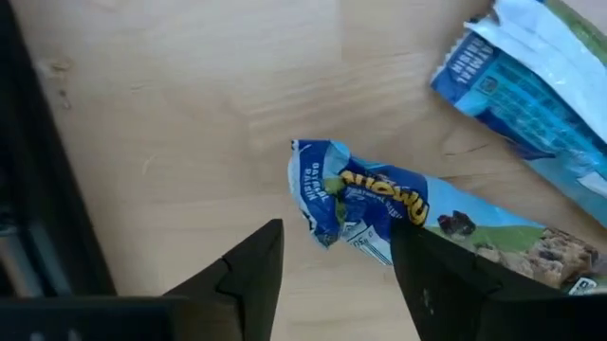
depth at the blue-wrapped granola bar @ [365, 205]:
9.9 centimetres
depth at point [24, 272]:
13.3 centimetres
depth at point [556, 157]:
9.7 centimetres
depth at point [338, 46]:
10.4 centimetres
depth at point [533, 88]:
8.8 centimetres
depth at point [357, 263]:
13.4 centimetres
